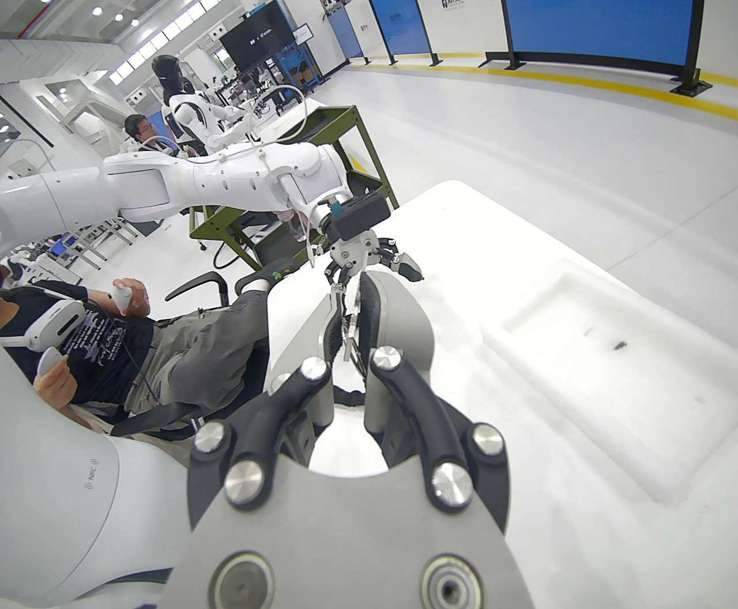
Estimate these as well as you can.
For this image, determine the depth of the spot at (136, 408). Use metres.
0.771 metres.

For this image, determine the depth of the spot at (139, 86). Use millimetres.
4615 millimetres.

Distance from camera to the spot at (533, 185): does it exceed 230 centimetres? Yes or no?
No.

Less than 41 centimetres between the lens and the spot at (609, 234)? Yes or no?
No.

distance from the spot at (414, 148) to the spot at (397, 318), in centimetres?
240.3 centimetres.

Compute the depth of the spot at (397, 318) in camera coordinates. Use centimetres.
9.9 centimetres.

